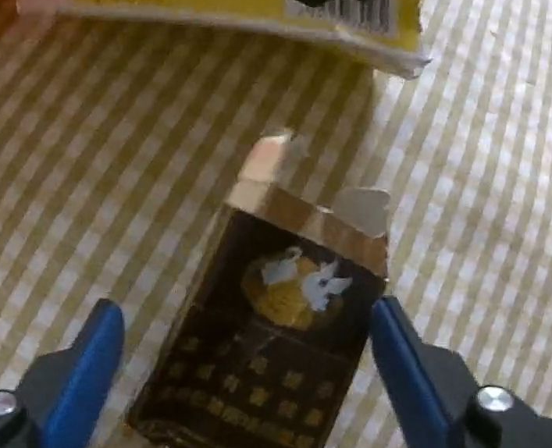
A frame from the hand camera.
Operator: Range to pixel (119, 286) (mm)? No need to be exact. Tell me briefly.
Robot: Somewhere near 135mm.
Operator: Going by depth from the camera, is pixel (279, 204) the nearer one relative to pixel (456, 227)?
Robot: yes
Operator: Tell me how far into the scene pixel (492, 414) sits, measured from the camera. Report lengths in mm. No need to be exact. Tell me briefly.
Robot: Depth: 73mm.
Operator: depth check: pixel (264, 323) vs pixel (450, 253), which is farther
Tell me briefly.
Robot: pixel (450, 253)
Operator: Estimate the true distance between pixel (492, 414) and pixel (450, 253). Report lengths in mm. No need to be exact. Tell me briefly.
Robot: Approximately 89mm.
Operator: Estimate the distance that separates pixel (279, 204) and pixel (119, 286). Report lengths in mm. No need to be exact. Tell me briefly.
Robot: About 56mm, straight-line.
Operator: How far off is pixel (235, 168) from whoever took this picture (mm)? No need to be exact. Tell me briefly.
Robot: 149mm, roughly.
